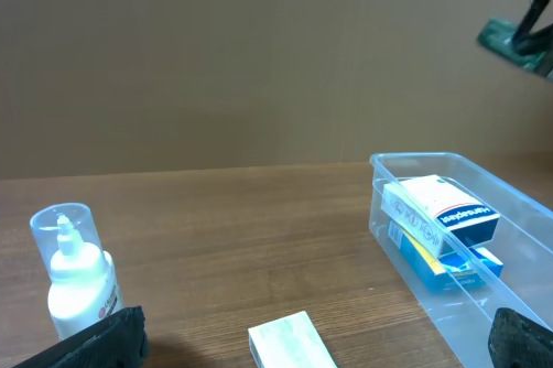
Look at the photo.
1. Which way must the white bottle move, left or right in the image, to line up with the gripper?
Right.
2. Would moving the gripper ahead by 4 cm leave its fingertips short of the white bottle? Return a boolean.
True
